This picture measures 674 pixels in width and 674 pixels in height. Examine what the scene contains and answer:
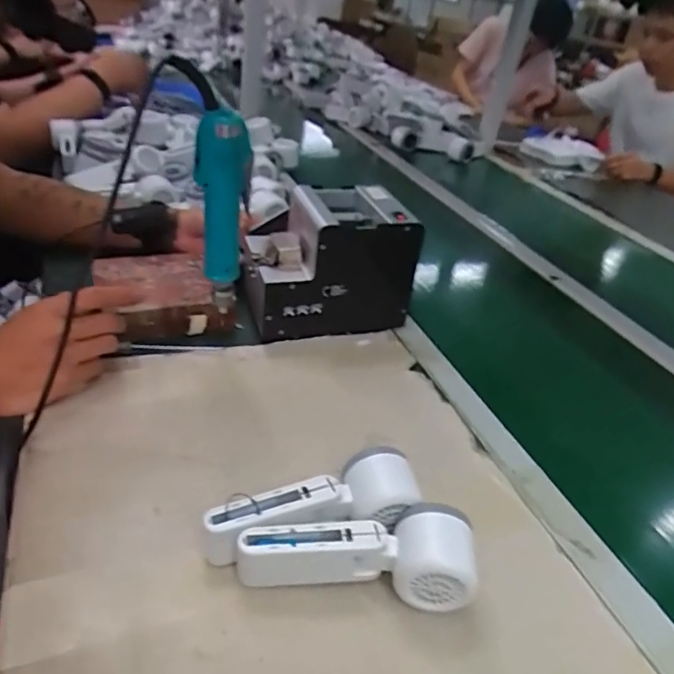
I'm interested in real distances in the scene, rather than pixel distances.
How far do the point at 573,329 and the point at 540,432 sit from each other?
10.26 inches

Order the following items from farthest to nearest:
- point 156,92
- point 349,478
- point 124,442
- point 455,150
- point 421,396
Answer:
point 455,150
point 156,92
point 421,396
point 124,442
point 349,478

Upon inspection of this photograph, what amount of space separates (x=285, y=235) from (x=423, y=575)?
41.0cm

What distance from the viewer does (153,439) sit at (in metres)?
0.49

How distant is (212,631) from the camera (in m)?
0.36

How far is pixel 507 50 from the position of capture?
1.31 meters

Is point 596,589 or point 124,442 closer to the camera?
point 596,589

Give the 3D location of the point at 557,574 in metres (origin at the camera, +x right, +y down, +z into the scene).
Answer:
(0.170, 0.184, 0.426)

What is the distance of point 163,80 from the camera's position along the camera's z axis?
44.32 inches

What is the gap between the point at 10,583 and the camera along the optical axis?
1.196ft

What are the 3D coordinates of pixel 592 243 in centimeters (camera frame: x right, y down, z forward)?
(74.7, -27.4, 161.1)

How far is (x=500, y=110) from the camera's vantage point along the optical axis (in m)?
1.33

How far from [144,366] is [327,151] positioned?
1194 mm

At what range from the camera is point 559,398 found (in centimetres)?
127.7

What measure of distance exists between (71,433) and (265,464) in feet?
0.55

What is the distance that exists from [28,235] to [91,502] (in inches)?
19.06

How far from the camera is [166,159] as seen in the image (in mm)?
888

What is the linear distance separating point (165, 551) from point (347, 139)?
128.5 cm

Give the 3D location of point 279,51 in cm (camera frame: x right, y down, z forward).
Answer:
(-16.7, -83.4, 161.1)

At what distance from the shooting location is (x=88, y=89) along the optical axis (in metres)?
0.93

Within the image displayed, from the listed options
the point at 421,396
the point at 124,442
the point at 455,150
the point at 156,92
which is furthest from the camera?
the point at 455,150

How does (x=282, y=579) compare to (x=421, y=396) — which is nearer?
(x=282, y=579)

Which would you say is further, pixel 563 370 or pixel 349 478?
pixel 563 370
